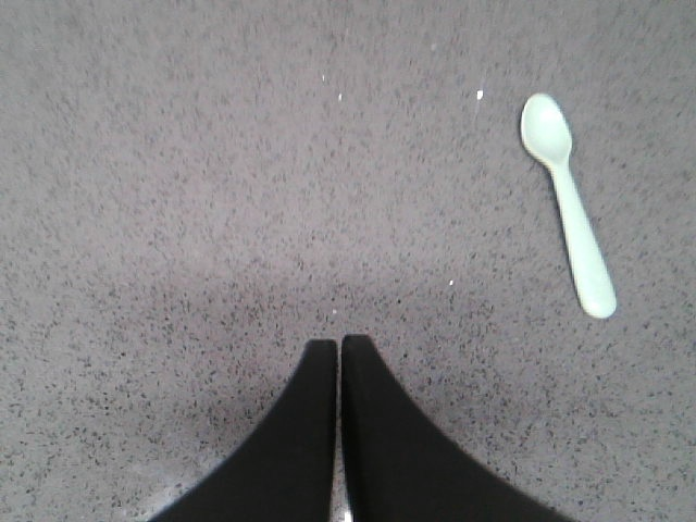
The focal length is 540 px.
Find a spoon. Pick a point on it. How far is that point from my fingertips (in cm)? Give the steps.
Where the fingertips would meet: pixel (338, 372), depth ≈ 12.0 cm
Spoon: pixel (547, 140), depth ≈ 37.3 cm
Forward = object depth - fingertip depth = 37.3 - 12.0 = 25.3 cm
Right of the fingertips ≈ 14.4 cm
Down from the fingertips ≈ -9.7 cm
Distance = √(forward² + right² + down²) = √(25.3² + 14.4² + (-9.7)²) = 30.7 cm
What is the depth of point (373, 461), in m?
0.072
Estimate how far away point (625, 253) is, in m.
0.355
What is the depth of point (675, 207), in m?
0.369
